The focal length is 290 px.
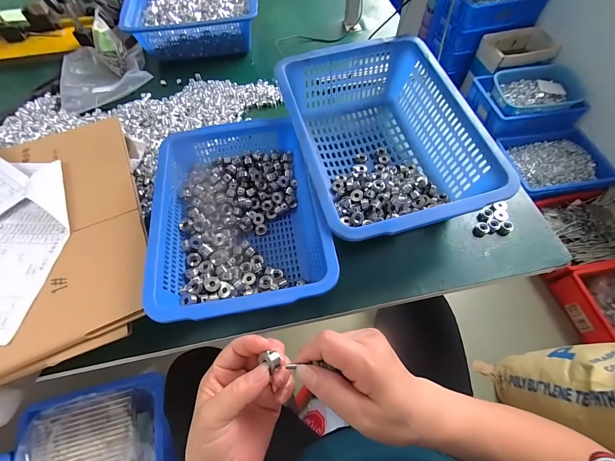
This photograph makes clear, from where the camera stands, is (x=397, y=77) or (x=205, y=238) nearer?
(x=205, y=238)

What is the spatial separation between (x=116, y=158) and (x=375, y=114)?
0.491m

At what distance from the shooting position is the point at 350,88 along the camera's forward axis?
566mm

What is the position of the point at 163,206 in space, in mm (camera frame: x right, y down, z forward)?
(-201, -34, 406)

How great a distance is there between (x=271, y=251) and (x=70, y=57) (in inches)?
27.95

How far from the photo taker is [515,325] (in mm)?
1098

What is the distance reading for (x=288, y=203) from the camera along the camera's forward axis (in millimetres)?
485

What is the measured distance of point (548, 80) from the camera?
56.08 inches

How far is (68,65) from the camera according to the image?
2.217ft

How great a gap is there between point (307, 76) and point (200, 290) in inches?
16.05

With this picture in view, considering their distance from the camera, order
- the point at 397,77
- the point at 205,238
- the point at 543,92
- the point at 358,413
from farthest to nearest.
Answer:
the point at 543,92
the point at 397,77
the point at 205,238
the point at 358,413

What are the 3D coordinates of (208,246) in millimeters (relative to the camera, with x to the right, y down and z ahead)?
(-145, 24, 424)

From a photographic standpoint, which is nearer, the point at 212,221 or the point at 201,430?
the point at 201,430

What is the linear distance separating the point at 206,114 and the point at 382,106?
366mm

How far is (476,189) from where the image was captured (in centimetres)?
44.3

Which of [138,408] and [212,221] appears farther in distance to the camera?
[138,408]

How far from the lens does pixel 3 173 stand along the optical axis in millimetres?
459

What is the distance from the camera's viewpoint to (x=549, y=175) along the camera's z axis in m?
1.307

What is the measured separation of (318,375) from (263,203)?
31.3 centimetres

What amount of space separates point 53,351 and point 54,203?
0.225m

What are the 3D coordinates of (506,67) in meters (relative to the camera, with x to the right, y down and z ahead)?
(0.997, -0.817, 1.451)

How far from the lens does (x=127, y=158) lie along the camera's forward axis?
19.85 inches

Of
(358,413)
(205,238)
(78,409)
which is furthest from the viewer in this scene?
(78,409)
